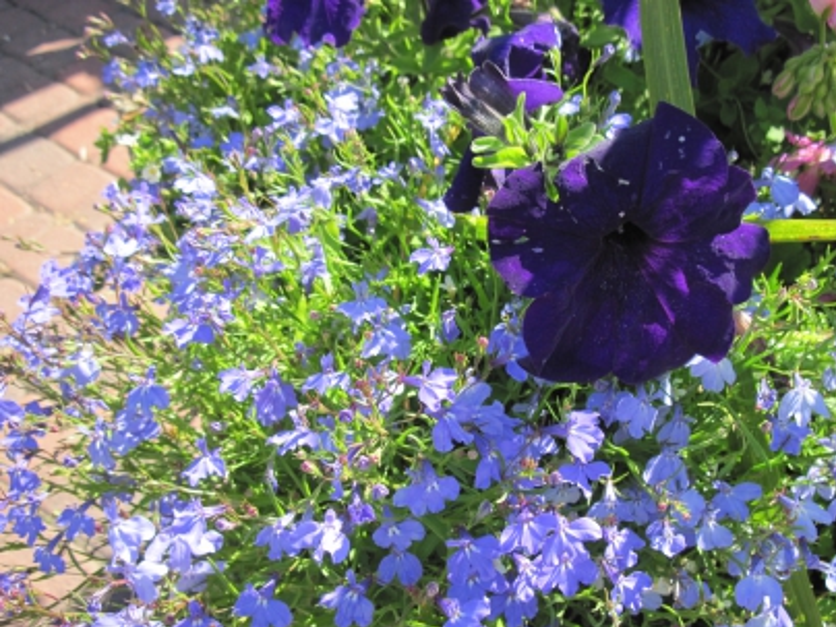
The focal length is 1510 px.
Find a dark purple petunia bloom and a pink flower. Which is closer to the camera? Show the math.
Dark purple petunia bloom: pixel (630, 253), depth: about 43.9 cm
Pink flower: pixel (814, 160), depth: about 53.6 cm
Compare the depths: 43.9 < 53.6
Closer to the camera: dark purple petunia bloom
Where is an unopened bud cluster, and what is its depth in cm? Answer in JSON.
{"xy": [820, 85], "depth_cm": 48.7}
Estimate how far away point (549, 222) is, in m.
0.423
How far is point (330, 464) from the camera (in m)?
0.449
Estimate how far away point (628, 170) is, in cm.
42.0
